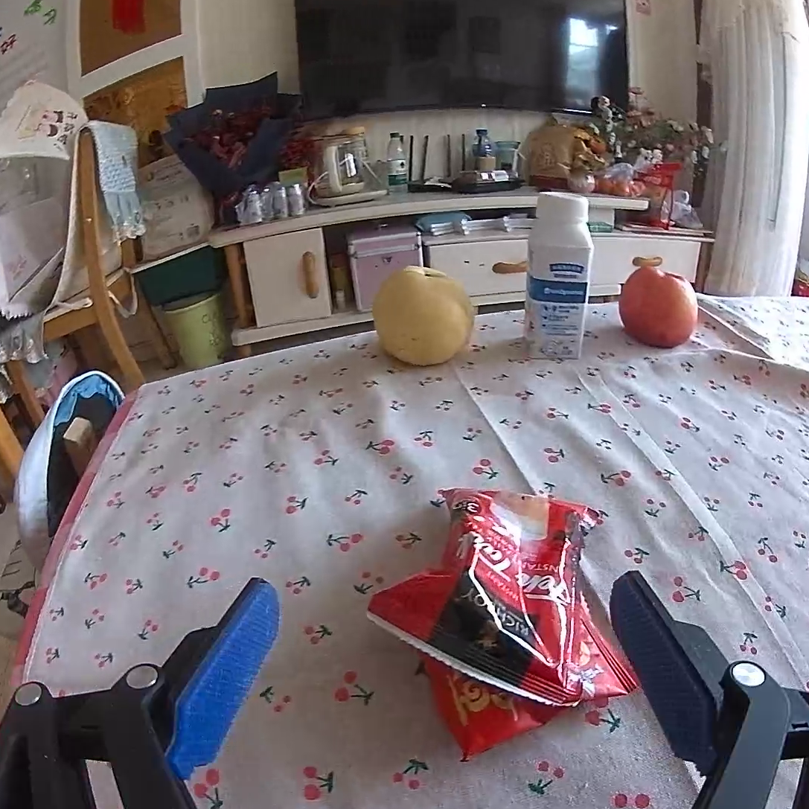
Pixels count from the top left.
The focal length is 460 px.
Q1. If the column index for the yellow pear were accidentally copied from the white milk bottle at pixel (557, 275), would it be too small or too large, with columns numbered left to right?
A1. Too large

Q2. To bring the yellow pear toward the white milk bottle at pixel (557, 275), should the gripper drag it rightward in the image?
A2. Yes

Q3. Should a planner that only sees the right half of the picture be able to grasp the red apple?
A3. Yes

